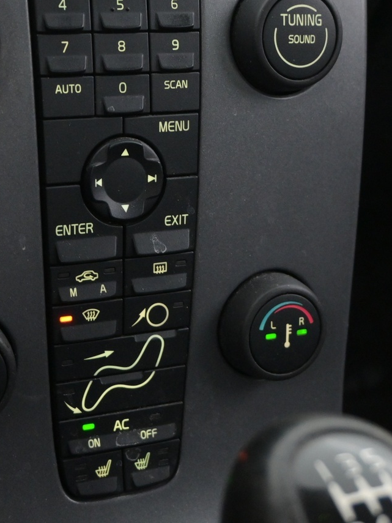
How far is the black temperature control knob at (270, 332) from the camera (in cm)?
38.8
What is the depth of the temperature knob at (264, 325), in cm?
38.8
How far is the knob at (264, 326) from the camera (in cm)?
38.8
